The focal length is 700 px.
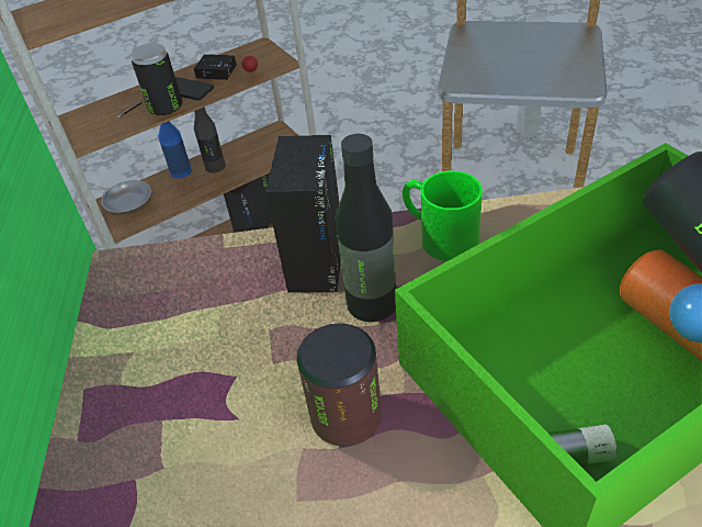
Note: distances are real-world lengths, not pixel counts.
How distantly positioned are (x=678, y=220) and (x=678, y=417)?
19.5 centimetres

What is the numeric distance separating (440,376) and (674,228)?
280 millimetres

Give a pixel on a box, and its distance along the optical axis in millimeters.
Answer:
(305, 212), 756 millimeters

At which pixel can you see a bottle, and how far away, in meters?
(365,235), 0.712 meters

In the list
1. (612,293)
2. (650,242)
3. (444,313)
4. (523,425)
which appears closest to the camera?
(523,425)

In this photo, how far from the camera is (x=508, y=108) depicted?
259.8 centimetres

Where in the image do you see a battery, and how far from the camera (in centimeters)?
[587,444], 64.1 centimeters

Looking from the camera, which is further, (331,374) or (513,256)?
(513,256)

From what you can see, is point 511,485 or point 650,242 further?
point 650,242

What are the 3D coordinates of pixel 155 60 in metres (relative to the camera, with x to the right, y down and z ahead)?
(-0.455, -0.470, 1.624)

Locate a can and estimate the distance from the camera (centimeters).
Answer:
(340,383), 62.3 centimeters

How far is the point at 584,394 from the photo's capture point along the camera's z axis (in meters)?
0.714

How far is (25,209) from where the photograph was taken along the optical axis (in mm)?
750

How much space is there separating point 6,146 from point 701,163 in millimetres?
704

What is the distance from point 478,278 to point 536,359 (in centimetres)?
11.0

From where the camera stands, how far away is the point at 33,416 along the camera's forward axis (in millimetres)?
706

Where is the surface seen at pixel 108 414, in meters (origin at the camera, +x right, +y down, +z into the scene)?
(-0.261, 0.162, 0.751)

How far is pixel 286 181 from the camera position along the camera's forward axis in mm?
747

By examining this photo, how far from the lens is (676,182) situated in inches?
27.17

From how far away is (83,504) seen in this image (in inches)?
26.75

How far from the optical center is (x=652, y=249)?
2.781 ft
